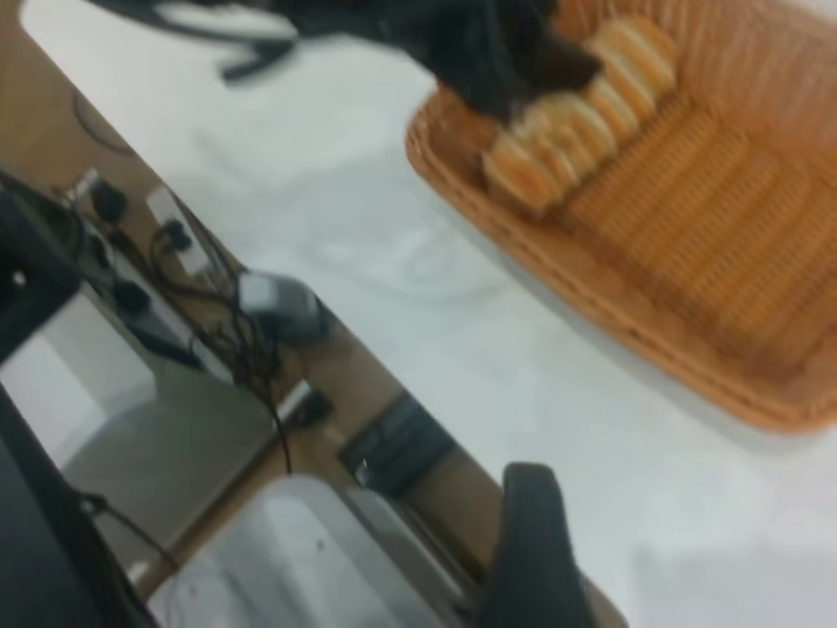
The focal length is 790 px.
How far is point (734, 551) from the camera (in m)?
0.449
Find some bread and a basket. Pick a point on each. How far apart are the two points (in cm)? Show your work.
Bread: pixel (565, 134), depth ≈ 49.7 cm
Basket: pixel (696, 247), depth ≈ 49.4 cm
Difference in the image plane ≈ 10.7 cm
Depth difference = 49.7 − 49.4 = 0.3 cm
Straight-line distance = √(difference in the image plane² + depth difference²) = √(10.7² + 0.3²) = 10.7 cm
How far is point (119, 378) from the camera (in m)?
1.116
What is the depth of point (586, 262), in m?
0.494
